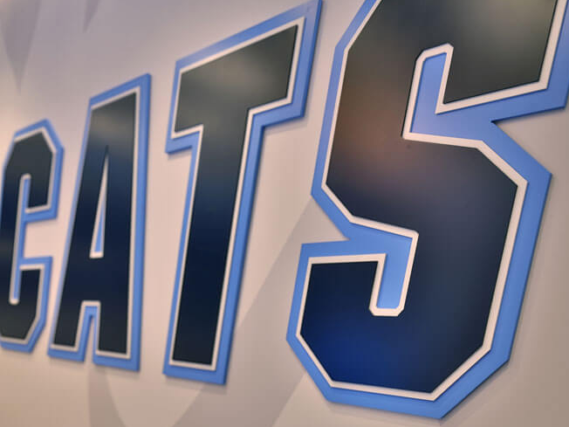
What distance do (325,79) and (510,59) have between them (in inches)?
19.7

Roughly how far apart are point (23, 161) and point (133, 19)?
1.00m

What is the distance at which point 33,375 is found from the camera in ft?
8.35

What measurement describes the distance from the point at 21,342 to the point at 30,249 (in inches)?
17.6

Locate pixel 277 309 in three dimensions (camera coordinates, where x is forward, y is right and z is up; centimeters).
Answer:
(165, -3, -28)

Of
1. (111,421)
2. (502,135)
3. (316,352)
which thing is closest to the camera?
(502,135)

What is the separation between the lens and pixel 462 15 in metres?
1.37

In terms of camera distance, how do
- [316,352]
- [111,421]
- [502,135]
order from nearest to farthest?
[502,135] < [316,352] < [111,421]

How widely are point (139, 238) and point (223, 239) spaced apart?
0.46 metres

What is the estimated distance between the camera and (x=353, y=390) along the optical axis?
56.9 inches

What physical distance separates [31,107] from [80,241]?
2.89 ft

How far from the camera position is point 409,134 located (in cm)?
143

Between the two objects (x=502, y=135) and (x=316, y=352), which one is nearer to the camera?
(x=502, y=135)

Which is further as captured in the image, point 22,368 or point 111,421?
point 22,368

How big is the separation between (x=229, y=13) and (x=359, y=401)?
50.2 inches

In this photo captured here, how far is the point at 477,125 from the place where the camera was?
4.34ft

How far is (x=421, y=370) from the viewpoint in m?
1.35

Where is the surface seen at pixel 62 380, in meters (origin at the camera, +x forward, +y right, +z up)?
(2.38, -0.97, -0.72)

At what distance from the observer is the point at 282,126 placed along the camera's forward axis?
1.71 meters

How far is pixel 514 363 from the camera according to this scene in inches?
48.9

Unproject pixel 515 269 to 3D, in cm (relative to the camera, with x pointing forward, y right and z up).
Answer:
(125, 48, -12)

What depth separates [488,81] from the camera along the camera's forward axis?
4.32 feet

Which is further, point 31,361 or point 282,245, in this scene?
point 31,361
